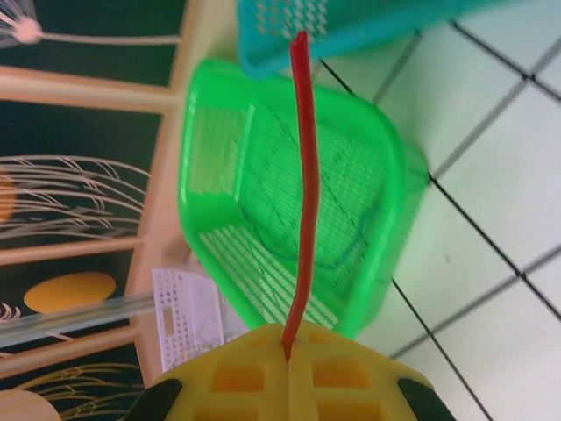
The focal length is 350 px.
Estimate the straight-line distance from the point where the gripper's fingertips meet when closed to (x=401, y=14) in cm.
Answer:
19.6

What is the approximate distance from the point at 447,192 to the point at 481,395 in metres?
0.17

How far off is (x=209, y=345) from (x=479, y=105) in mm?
662

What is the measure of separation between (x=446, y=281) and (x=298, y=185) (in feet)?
0.71

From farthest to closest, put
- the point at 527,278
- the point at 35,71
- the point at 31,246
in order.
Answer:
the point at 31,246
the point at 35,71
the point at 527,278

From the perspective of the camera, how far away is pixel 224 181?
1.823 ft

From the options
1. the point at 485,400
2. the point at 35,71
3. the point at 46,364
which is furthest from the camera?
the point at 46,364

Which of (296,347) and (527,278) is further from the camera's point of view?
(527,278)

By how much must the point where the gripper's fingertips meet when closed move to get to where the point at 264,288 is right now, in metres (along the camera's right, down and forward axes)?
(-0.022, 0.059, 0.338)

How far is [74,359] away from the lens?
78.7 cm

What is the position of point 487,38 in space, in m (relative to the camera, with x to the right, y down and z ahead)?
(0.156, -0.132, 0.258)

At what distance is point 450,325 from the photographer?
0.30 metres

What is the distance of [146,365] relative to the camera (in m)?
0.84

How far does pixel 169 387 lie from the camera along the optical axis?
0.201 ft

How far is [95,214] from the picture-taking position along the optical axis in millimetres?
625

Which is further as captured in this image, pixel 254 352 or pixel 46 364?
pixel 46 364

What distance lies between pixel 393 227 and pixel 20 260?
685 millimetres

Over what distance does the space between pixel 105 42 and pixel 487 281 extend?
481 mm

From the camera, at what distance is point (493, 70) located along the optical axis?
0.842ft

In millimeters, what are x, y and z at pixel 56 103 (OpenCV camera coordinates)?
(-291, -143, 446)

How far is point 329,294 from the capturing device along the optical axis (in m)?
0.41

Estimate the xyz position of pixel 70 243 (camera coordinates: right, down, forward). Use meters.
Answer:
(-0.400, 0.056, 0.655)

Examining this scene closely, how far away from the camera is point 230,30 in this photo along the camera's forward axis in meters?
0.47

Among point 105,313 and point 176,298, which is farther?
point 105,313

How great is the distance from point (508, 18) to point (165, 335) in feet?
2.56

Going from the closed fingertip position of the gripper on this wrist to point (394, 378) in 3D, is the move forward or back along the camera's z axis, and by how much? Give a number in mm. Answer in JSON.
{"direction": "back", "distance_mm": 30}

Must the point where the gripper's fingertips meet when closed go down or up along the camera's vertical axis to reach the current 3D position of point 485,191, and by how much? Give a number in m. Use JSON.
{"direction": "up", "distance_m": 0.052}
